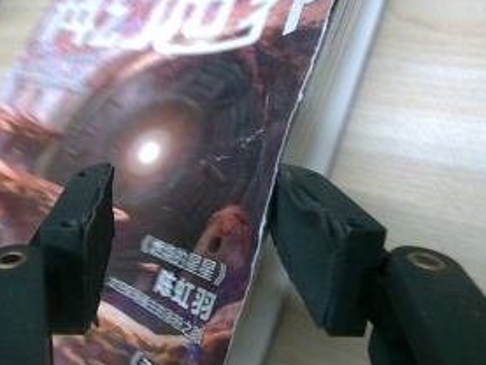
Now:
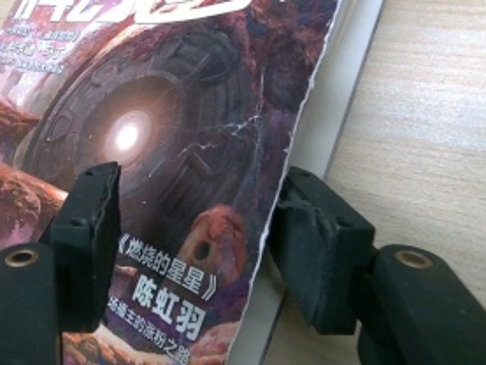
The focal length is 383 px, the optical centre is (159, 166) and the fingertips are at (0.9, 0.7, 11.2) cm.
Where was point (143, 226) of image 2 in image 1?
[165, 228]
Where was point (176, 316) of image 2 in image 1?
[191, 302]
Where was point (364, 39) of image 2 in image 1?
[355, 69]
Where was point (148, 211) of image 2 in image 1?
[169, 215]
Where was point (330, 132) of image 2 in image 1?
[328, 149]
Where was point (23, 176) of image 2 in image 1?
[47, 184]
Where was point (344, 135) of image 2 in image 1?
[340, 152]
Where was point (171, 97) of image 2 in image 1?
[190, 118]
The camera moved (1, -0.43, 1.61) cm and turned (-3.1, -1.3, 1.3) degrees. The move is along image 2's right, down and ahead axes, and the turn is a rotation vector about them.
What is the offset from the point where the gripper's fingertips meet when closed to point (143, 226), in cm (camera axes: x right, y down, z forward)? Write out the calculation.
Match in image 1: (165, 228)
Lens distortion: small
With the camera's turn undone = (165, 228) rotated by (3.1, 1.3, -1.3) degrees = (175, 207)
Shift in x = 175 - 143 = 32 px
Pixels from centre = 175 - 159 = 16 px
Depth = (focal length * move right - pixels from centre * move ahead) / shift = (383 * 1 - 16 * 1.61) / 32 = (383 - 25.76) / 32 = 357.24 / 32 = 11.2 cm
Right of the camera = (x - centre x) * depth / focal length = (143 - 159) * 11.2 / 383 = -0.5 cm
Down from the camera = (y - centre y) * depth / focal length = (226 - 166) * 11.2 / 383 = 1.8 cm
From the fingertips = (right, down, depth) - fingertips = (-0.5, 1.8, 11.2) - (0.9, 0.7, 11.2) = (-1.4, 1.1, 0.0) cm
Would closing now pinch that exact spot? maybe
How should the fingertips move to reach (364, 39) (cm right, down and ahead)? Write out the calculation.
Match in image 1: (355, 69)
Lens distortion: small
With the camera's turn undone = (355, 69) rotated by (3.1, 1.3, -1.3) degrees = (367, 41)
Shift in x = 367 - 364 = 3 px, too small to triangulate
Depth by eye ≈ 12.2 cm
Right of the camera = (x - centre x) * depth / focal length = (364 - 159) * 12.2 / 383 = 6.5 cm
Down from the camera = (y - centre y) * depth / focal length = (39 - 166) * 12.2 / 383 = -4.0 cm
From the fingertips = (right, down, depth) - fingertips = (6.5, -4.0, 12.2) - (0.9, 0.7, 11.2) = (5.6, -4.7, 1.0) cm
Would closing now pinch that exact spot? no
